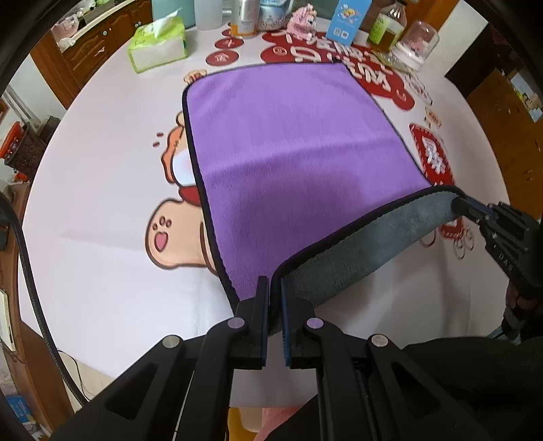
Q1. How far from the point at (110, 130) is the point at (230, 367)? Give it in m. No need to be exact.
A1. roughly 0.31 metres

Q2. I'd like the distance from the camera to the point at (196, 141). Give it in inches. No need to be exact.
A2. It's about 8 inches away.

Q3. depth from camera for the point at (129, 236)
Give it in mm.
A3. Roughly 176 millimetres from the viewpoint.

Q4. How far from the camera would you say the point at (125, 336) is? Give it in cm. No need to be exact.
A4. 15 centimetres from the camera.

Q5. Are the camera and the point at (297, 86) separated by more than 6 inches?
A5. Yes

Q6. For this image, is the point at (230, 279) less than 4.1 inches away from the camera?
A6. No

